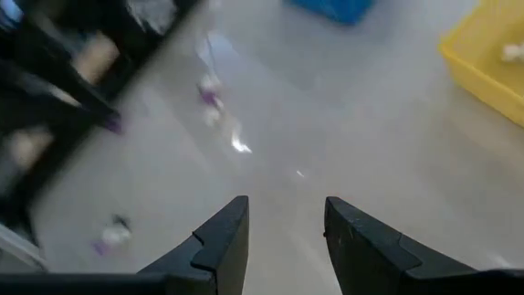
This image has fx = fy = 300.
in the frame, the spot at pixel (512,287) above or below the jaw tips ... below
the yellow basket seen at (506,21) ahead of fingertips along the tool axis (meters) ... 0.178
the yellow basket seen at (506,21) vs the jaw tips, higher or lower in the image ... higher
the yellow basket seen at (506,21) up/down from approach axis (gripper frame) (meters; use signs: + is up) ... 0.080
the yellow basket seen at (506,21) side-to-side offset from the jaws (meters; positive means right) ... 0.191
